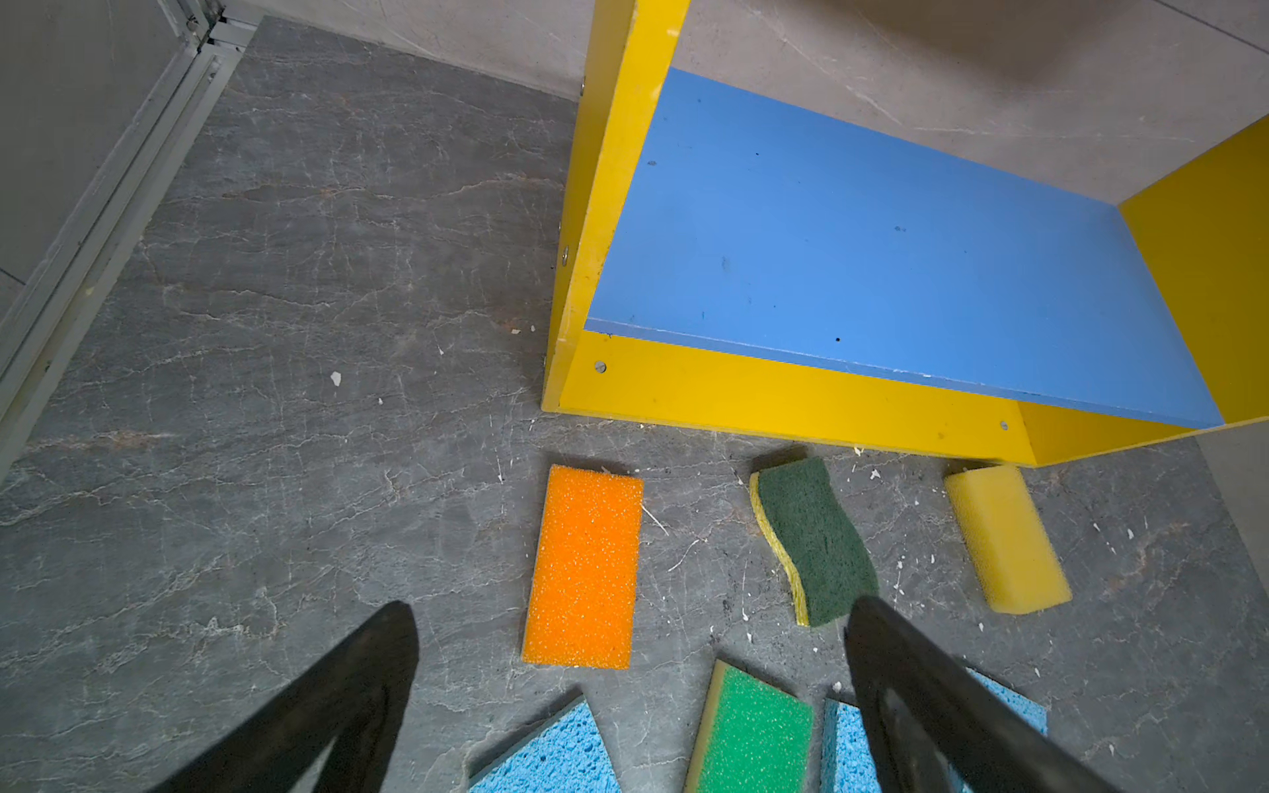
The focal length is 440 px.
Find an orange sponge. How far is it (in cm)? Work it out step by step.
Location: (579, 629)
Endpoints: (536, 562), (636, 577)
Apparent size = √((636 - 536)² + (577 - 562)²) = 101 px
Physical size ≈ 6.8 cm
Depth = focal length × physical size / apparent size = 440 × 6.8 / 101 = 29.6 cm
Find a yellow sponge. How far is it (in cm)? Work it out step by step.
Location: (1006, 540)
Endpoints: (969, 553), (1042, 526)
Apparent size = √((1042 - 969)² + (553 - 526)²) = 78 px
Physical size ≈ 6.9 cm
Depth = focal length × physical size / apparent size = 440 × 6.9 / 78 = 38.9 cm
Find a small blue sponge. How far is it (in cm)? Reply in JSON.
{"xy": [557, 758], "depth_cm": 26.2}
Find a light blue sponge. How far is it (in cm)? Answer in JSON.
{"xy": [843, 736], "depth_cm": 30.4}
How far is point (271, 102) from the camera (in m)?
0.385
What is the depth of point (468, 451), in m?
0.324
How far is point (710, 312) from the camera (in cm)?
24.5
